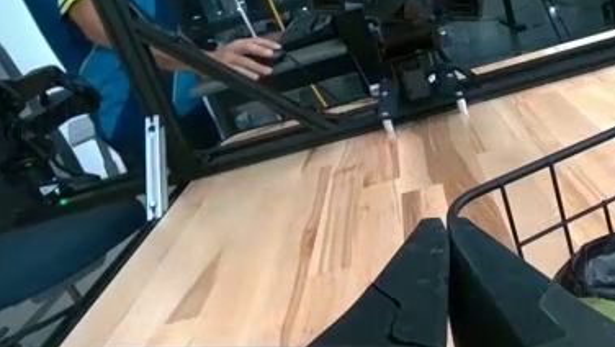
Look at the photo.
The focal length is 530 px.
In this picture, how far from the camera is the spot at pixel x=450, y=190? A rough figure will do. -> 510 millimeters
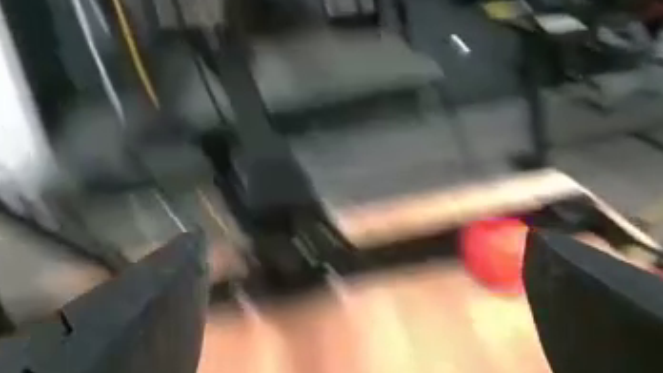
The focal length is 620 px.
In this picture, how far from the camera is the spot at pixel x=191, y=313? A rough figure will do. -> 93 millimeters
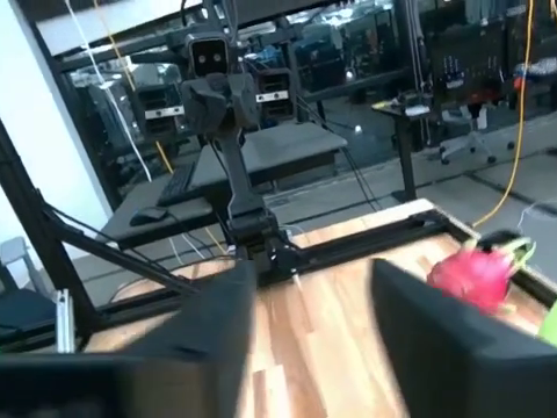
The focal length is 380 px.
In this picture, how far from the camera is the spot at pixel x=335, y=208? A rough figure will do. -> 3203 millimeters
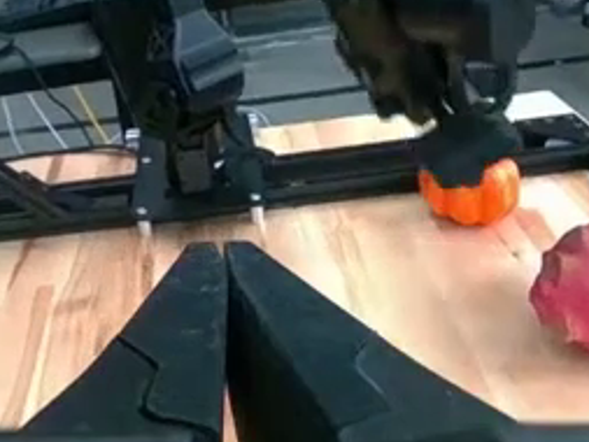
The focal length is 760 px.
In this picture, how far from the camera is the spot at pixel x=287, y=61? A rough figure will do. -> 3431 millimeters
